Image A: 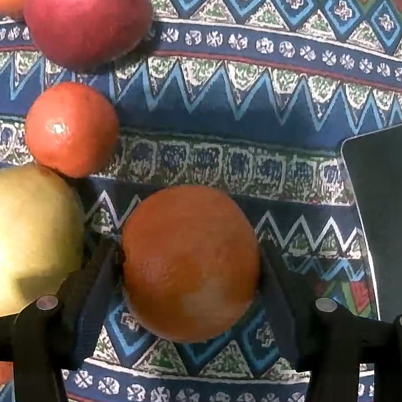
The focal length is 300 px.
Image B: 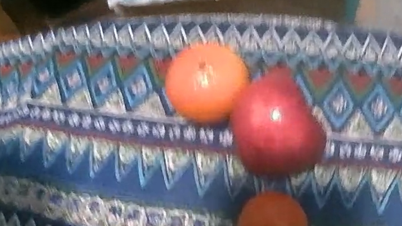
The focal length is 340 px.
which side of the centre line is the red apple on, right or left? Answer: Right
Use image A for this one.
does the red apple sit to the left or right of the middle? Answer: Left
